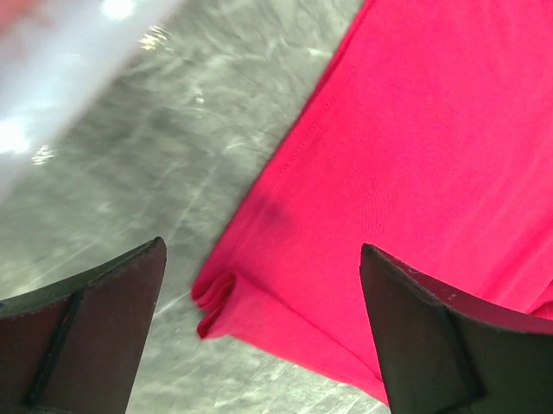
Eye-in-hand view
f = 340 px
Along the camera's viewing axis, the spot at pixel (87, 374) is 0.089 meters out.
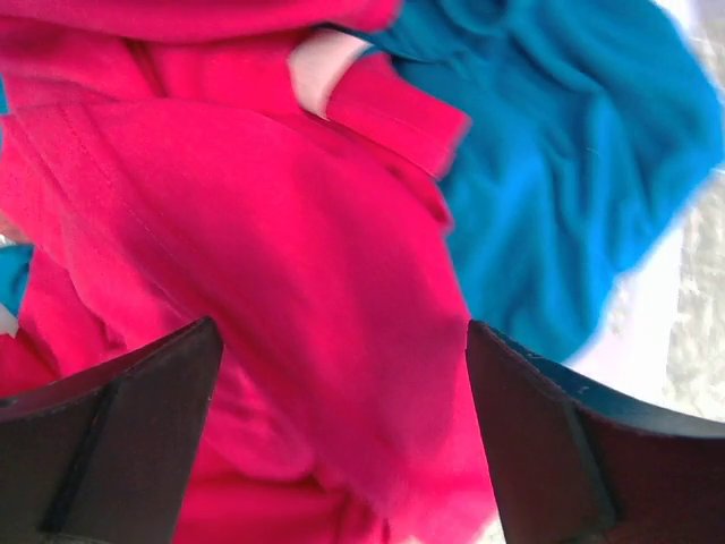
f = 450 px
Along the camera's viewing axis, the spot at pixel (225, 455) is 0.191 meters out.
